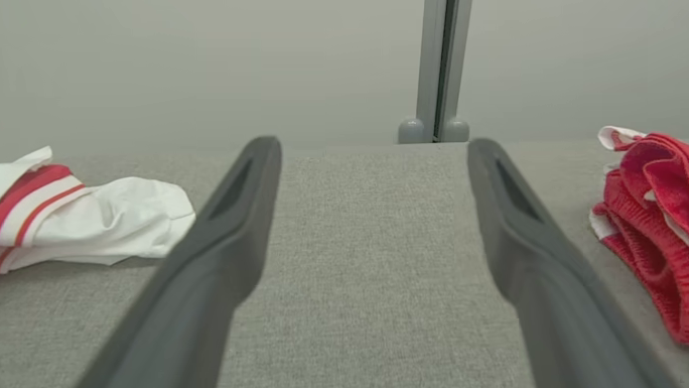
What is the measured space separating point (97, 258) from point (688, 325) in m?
0.316

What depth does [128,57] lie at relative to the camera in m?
0.677

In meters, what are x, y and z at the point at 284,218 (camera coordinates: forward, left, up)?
(0.347, 0.040, -0.016)

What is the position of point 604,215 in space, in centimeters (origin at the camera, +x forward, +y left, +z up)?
(30.9, -16.7, -1.4)

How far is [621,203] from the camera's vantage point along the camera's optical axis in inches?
10.89

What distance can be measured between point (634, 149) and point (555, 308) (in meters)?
0.247

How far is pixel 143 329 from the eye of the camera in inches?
2.70

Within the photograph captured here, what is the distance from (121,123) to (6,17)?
0.195 m

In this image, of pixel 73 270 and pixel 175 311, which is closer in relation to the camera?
pixel 175 311

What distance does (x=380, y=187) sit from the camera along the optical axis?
378 mm

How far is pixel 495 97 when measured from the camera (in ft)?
2.390

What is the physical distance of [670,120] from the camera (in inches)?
29.54

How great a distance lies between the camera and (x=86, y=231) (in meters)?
0.288

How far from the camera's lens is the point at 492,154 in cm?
9.8

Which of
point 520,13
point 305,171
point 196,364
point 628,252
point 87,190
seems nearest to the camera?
point 196,364

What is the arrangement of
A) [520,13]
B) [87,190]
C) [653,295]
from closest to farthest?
[653,295]
[87,190]
[520,13]

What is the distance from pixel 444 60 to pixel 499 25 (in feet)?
0.304

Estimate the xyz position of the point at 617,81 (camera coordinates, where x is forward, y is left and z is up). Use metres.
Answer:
(0.713, -0.422, 0.171)

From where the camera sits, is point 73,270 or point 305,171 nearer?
point 73,270

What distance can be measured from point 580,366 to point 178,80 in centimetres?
71.0

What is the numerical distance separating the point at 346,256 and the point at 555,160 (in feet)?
0.715

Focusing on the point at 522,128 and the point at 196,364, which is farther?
the point at 522,128

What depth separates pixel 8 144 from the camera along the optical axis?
29.43 inches
